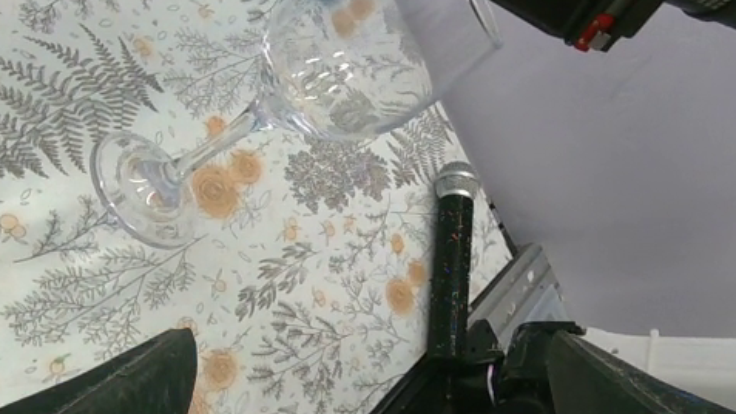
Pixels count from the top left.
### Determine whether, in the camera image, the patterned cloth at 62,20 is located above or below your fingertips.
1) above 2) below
1)

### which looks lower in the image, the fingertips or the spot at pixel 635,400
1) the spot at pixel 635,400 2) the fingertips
1)

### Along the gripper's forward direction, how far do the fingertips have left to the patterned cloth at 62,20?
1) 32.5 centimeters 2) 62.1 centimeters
1)

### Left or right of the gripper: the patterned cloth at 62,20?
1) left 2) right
1)

